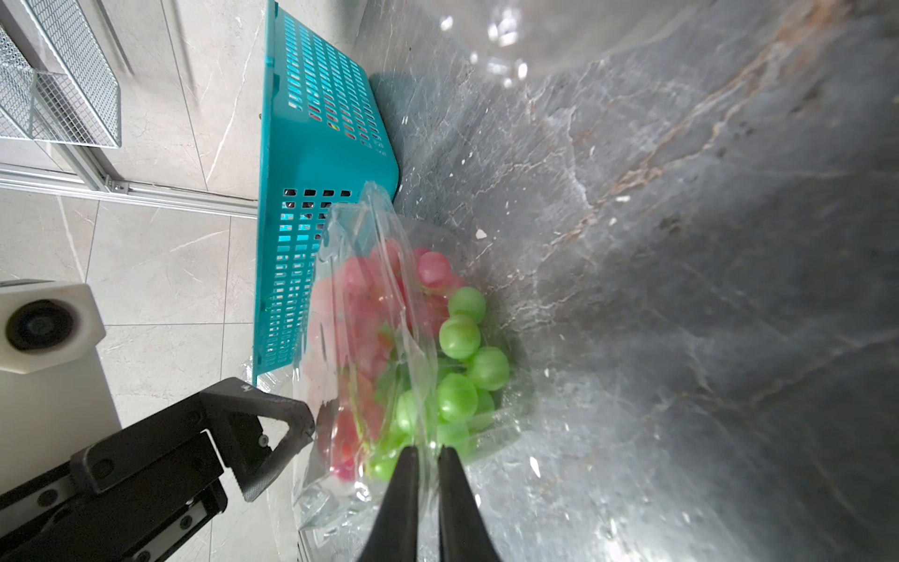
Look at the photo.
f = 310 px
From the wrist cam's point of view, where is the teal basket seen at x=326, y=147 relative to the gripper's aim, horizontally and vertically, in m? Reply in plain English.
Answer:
The gripper is lined up with the teal basket once it moves 0.075 m left and 0.068 m up.
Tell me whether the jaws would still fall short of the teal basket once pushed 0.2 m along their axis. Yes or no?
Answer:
No
